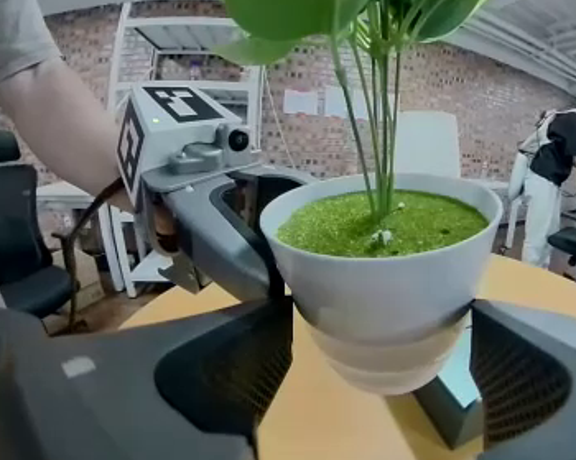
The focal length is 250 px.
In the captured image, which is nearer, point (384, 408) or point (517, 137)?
point (384, 408)

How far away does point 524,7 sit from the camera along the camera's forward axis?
1.20 meters

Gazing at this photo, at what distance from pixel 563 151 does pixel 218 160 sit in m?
1.95

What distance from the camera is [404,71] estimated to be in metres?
2.03

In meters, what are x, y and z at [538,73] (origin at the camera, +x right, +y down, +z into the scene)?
(3.532, -2.270, 1.873)

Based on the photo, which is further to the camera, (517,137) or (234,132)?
(517,137)

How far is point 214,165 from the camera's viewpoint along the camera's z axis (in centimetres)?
19.5

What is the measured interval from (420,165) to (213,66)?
7.494 ft

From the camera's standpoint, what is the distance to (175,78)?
2.01 metres

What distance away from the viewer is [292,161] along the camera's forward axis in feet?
7.60

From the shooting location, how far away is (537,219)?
1.15m

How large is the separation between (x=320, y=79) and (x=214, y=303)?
2184 mm

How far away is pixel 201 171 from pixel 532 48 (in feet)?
12.69

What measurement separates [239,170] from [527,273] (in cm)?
75.3

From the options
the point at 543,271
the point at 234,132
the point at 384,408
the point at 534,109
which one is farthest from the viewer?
the point at 534,109

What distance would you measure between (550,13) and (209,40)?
380.3cm

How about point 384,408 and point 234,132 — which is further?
point 384,408

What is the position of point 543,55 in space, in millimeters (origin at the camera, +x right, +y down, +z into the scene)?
(3122, -2224, 1492)

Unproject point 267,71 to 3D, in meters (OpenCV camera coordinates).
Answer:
(-0.270, -1.390, 2.028)

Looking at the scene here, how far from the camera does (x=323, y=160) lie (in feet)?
7.62

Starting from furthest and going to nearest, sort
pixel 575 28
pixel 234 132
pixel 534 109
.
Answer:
1. pixel 534 109
2. pixel 575 28
3. pixel 234 132

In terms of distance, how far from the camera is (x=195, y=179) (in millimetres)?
179

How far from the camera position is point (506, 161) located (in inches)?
93.59
